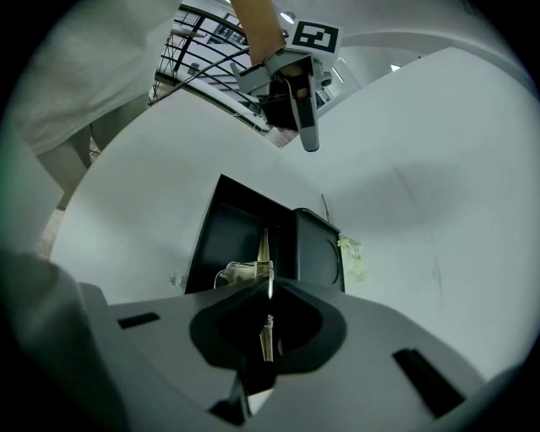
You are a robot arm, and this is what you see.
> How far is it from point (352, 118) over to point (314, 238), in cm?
72.7 centimeters
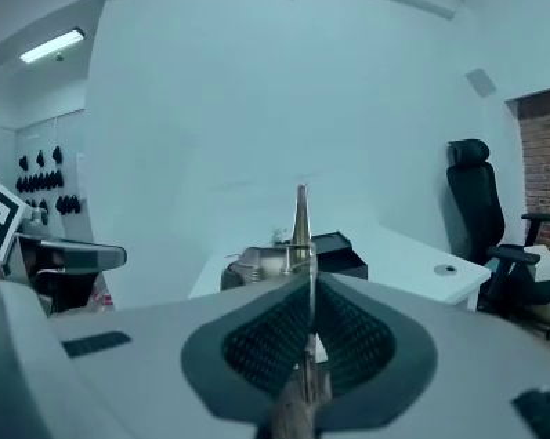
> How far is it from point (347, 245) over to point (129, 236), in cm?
93.2 centimeters
